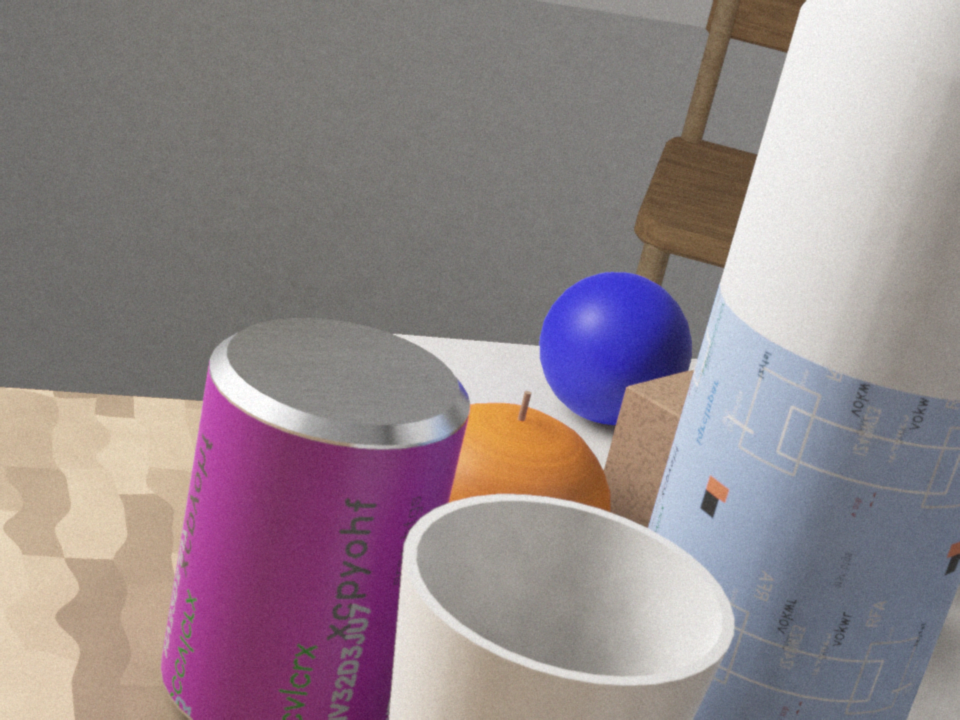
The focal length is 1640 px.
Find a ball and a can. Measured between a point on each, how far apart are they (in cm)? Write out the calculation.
Ball: at (611, 342), depth: about 68.5 cm
Can: at (306, 519), depth: about 43.6 cm
Difference across the image: about 11.3 cm
Depth difference = 68.5 - 43.6 = 24.9 cm
Distance = sqrt(difference across the image^2 + depth difference^2) = sqrt(11.3^2 + 24.9^2) = 27.3 cm
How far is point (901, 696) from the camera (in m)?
0.46
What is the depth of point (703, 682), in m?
0.38
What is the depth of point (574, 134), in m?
3.81
